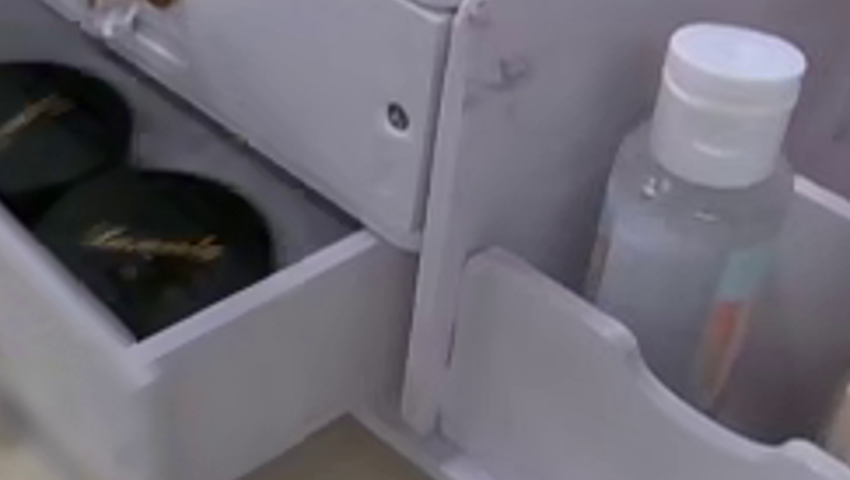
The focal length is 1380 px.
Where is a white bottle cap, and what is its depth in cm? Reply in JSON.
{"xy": [729, 75], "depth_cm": 21.9}
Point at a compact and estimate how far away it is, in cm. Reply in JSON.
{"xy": [36, 127], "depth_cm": 31.5}
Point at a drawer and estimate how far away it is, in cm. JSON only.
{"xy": [176, 415], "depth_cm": 26.0}
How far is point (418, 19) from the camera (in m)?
0.23
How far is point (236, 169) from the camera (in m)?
0.32
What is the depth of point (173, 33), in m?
0.29
